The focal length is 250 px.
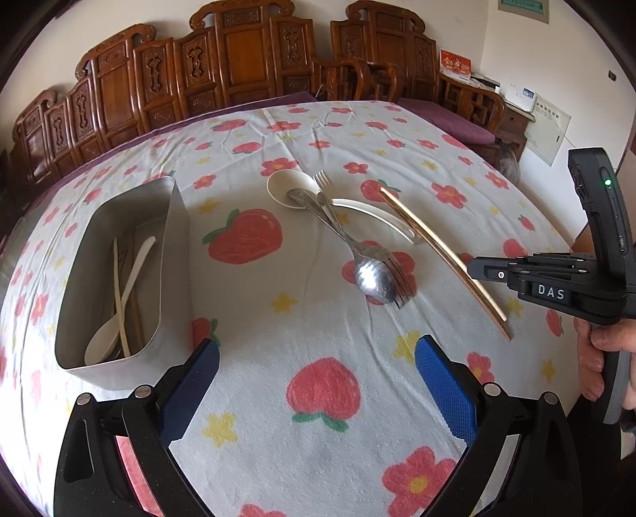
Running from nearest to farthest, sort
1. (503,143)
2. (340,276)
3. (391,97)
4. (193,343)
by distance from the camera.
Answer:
1. (193,343)
2. (340,276)
3. (391,97)
4. (503,143)

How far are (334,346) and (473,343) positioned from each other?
0.391ft

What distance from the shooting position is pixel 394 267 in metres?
0.196

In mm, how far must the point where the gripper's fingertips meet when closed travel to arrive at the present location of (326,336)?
49

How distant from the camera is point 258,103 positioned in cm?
90.7

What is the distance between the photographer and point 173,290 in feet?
0.510

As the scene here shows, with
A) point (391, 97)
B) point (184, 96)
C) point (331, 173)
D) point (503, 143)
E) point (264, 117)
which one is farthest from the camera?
point (503, 143)

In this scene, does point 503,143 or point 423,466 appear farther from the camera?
point 503,143

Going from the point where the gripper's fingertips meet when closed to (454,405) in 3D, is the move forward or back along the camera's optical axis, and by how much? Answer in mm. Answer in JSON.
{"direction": "back", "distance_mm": 63}

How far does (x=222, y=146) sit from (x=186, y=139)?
13.9cm

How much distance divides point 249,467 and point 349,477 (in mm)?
65

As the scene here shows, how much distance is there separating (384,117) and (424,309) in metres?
0.510

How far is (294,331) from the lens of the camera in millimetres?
179

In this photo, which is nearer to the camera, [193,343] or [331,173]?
[193,343]

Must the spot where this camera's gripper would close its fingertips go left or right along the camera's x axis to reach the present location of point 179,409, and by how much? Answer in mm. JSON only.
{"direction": "left", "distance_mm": 49}

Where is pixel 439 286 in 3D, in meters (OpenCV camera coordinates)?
(0.111, 0.015, 0.204)

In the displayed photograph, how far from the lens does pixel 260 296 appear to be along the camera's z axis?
0.196m

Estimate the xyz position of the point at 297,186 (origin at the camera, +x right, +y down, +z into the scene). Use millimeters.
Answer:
(-23, -98, 271)

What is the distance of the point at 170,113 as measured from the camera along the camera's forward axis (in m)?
0.858

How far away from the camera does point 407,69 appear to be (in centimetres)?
100.1

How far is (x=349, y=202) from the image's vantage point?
236 millimetres

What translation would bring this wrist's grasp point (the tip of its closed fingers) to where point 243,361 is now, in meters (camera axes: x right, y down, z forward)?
(-0.054, 0.031, 0.032)

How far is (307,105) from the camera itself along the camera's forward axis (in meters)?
0.536

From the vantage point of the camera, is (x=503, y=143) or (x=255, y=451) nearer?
(x=255, y=451)

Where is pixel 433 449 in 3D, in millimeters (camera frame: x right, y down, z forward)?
(80, 123, 121)

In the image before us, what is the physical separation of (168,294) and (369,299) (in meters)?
0.154
